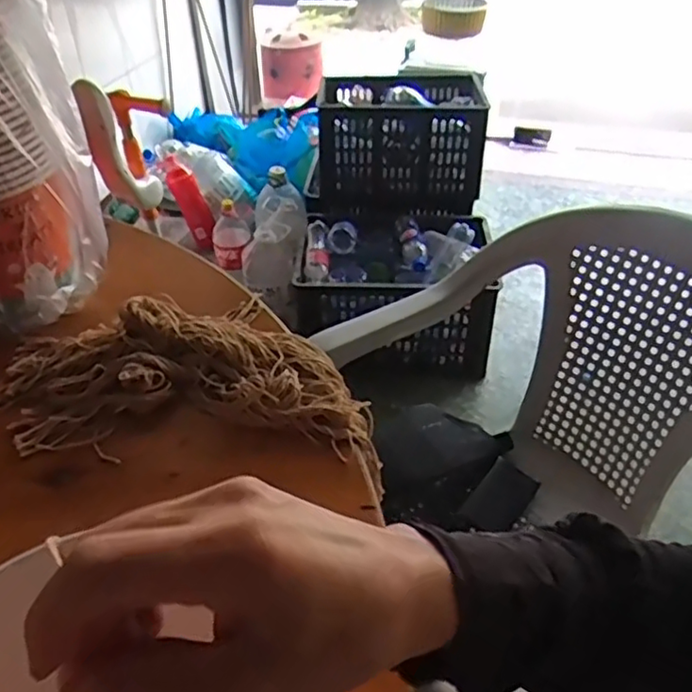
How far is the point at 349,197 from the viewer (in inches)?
69.50

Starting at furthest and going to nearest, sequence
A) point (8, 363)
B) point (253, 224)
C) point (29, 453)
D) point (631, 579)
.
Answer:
point (253, 224) → point (8, 363) → point (29, 453) → point (631, 579)

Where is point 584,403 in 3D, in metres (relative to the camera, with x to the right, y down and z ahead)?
(0.335, 0.080, 0.915)

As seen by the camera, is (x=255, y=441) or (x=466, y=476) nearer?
(x=255, y=441)

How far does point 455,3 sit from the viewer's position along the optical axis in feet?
6.616

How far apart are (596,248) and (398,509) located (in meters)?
0.449

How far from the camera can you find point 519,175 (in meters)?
2.571

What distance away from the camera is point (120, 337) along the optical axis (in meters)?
0.579

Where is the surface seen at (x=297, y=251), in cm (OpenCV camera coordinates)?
(-12.2, -23.9, 164.2)

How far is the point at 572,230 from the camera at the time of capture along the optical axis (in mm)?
851

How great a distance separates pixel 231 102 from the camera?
266.8 cm

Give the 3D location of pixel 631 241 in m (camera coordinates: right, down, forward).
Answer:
(0.350, -0.128, 0.799)

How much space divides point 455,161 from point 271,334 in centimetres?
122.3

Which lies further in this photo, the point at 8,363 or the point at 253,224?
the point at 253,224

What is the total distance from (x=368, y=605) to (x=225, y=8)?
2756mm

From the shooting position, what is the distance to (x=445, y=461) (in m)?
0.920

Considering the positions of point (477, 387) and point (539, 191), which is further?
point (539, 191)

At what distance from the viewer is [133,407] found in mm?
547

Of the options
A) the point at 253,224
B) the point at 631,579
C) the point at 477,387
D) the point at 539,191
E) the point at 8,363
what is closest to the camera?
the point at 631,579

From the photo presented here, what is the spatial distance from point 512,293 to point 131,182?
111.5cm

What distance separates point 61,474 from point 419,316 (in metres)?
0.544

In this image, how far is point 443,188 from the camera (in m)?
1.728

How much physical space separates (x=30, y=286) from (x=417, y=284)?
105.4 centimetres
